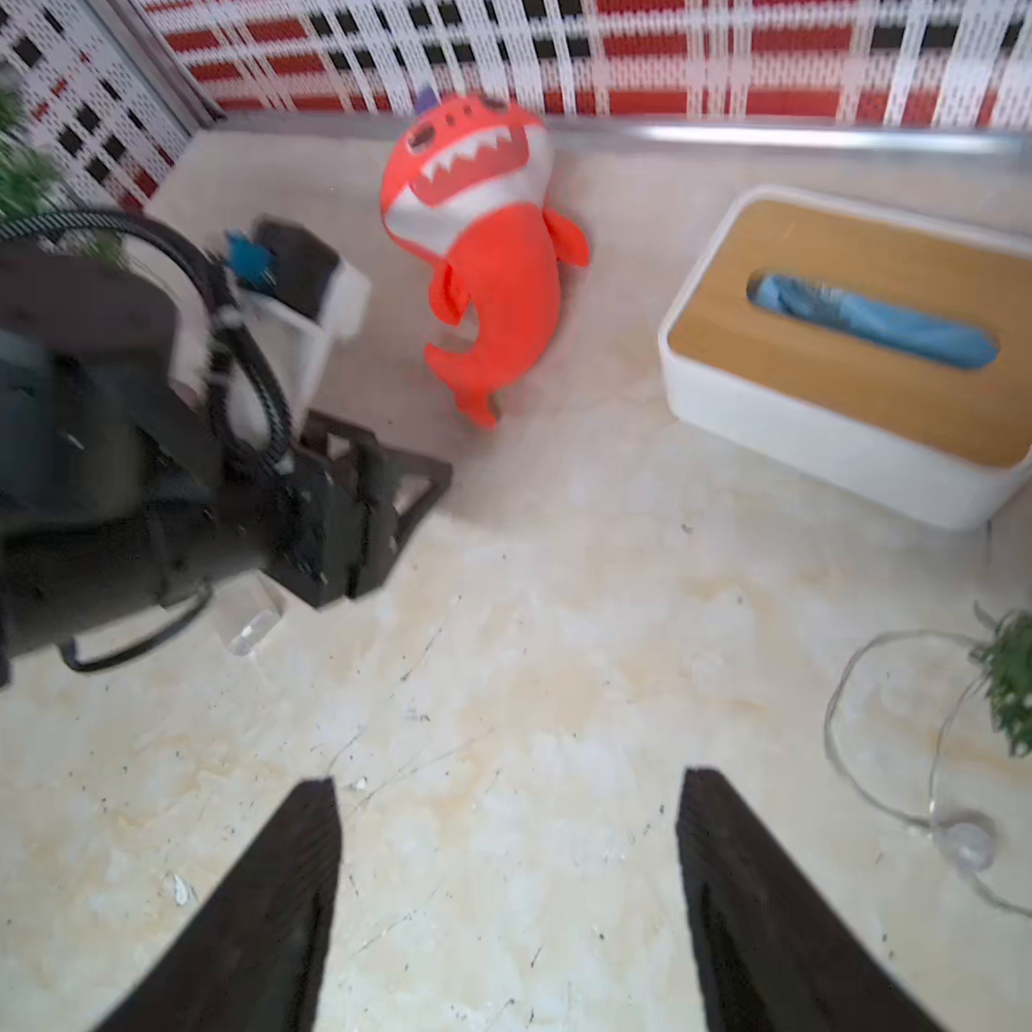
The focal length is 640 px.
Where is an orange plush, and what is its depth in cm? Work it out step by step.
Position in the image: (465, 182)
Endpoints: (446, 100), (527, 370)
Apparent size = √((527 − 446)² + (370 − 100)²) = 282 px
True size ≈ 18.2 cm
Depth = focal length × true size / apparent size = 640 × 18.2 / 282 = 41.3 cm
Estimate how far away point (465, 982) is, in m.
0.304
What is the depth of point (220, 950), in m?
0.066
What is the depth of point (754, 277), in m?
0.355
